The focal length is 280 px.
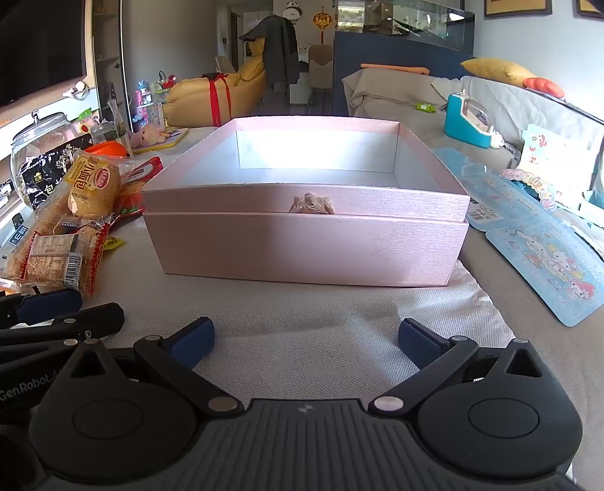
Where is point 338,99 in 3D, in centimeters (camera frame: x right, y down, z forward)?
(21.4, -102.9, 166.6)

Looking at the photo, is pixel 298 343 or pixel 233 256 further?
pixel 233 256

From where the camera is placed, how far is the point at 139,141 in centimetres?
84.3

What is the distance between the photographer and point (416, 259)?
162mm

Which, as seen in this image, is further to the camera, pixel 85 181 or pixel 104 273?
pixel 85 181

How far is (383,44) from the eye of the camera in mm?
1349

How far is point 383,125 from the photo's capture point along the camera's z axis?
304mm

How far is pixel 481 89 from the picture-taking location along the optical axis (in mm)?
1079

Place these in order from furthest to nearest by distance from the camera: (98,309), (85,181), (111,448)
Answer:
(85,181) > (98,309) > (111,448)

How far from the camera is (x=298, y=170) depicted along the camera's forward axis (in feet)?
1.073

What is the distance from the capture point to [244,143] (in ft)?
1.047

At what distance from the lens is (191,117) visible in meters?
1.556

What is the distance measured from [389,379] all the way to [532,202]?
0.564 metres

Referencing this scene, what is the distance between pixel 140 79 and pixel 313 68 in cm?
199.8

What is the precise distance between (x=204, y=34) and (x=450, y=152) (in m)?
4.782

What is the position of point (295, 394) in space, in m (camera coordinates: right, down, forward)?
(-0.005, 0.066, 0.122)

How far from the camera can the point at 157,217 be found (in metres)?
0.160

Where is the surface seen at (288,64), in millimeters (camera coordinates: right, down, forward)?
(-112, -1241, 1533)

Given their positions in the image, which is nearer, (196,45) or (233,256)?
(233,256)

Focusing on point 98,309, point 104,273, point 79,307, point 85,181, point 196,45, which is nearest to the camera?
point 98,309

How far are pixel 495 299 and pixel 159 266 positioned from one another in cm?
36.3

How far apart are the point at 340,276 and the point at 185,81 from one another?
187.3 centimetres

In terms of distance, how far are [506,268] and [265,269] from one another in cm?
33.4
